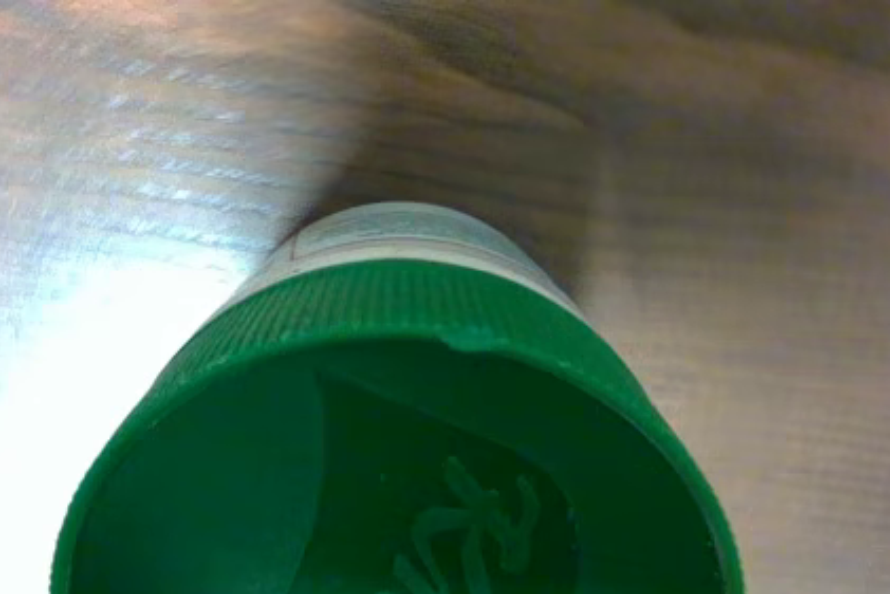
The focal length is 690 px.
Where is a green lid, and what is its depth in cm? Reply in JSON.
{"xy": [396, 561], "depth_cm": 7.2}
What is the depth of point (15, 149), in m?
0.130
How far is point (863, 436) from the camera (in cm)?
15.2
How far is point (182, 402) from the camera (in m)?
0.059
